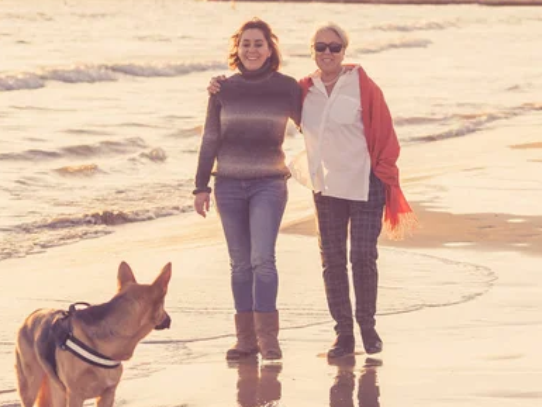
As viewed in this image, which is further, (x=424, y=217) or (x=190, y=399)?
(x=424, y=217)

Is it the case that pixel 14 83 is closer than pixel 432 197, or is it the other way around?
pixel 432 197

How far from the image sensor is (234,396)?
11290 millimetres

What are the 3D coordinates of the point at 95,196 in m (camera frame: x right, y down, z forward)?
(-1.95, -0.08, 27.11)

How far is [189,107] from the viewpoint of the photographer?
49.4 m

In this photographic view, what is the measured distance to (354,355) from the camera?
12.8m

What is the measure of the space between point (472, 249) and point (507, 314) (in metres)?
4.20

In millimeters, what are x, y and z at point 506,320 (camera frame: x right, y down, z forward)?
(1351, 672, 14135)

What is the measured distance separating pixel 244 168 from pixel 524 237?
7023 millimetres

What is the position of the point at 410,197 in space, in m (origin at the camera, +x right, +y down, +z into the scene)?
(1.37, -0.06, 24.17)

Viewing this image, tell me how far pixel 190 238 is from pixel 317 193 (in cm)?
731

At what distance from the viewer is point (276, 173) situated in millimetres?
12883

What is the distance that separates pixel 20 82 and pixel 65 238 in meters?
36.6

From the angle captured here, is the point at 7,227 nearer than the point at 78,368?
No

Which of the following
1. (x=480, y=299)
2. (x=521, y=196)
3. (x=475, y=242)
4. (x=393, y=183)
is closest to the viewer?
(x=393, y=183)

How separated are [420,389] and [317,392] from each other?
0.48 meters

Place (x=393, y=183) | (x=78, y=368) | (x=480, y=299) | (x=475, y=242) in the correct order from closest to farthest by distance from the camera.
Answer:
1. (x=78, y=368)
2. (x=393, y=183)
3. (x=480, y=299)
4. (x=475, y=242)

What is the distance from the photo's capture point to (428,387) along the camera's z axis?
37.1 feet

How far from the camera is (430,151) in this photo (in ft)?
114

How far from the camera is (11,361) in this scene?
41.4 ft

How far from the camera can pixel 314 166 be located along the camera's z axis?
13.0 m

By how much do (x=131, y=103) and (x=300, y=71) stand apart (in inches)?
904

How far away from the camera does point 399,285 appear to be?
638 inches
